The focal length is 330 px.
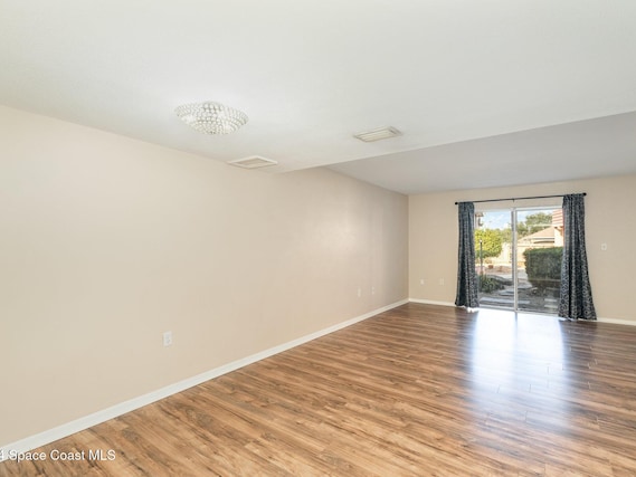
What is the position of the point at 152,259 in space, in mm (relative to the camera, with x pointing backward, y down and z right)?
(-2915, 186, -1458)

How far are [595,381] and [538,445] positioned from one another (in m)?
1.56

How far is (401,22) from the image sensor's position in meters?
1.31

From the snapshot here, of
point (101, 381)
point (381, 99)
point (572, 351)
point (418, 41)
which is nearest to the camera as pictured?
point (418, 41)

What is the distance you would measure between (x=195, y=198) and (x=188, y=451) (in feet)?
6.97

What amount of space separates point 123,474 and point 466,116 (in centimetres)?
316

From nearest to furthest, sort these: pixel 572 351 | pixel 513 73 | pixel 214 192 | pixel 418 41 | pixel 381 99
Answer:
pixel 418 41
pixel 513 73
pixel 381 99
pixel 214 192
pixel 572 351

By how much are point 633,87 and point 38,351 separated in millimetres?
4048

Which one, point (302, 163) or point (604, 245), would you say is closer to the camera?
point (302, 163)

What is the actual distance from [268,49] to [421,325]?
4.86 meters

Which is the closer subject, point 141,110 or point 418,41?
point 418,41

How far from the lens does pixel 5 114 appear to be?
215 centimetres

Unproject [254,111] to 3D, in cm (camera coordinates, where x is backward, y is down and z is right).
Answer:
(-219, -84, -42)

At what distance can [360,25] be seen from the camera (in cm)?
133

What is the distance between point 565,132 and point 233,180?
3.40 m

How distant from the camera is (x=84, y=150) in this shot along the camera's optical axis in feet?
8.20

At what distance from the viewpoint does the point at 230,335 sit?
3573 millimetres

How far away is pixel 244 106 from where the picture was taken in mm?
2113

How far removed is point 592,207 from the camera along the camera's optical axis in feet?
18.5

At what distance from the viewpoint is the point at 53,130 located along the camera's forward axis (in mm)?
2351

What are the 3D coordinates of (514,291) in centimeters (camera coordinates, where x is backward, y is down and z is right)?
(-632, 101, 379)

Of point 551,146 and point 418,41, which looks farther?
point 551,146

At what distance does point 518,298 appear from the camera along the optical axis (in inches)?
248
